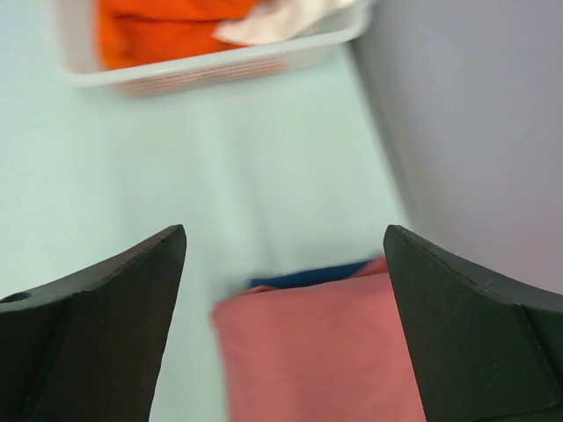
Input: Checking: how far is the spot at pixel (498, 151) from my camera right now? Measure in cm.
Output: 30.8 cm
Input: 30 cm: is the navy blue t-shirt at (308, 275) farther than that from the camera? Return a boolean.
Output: true
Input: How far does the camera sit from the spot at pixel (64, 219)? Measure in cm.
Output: 44.8 cm
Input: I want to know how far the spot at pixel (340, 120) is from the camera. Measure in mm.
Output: 510 mm
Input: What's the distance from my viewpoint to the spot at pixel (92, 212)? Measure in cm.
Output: 45.2 cm
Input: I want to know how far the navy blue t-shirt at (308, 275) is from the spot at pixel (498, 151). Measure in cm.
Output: 25.0 cm
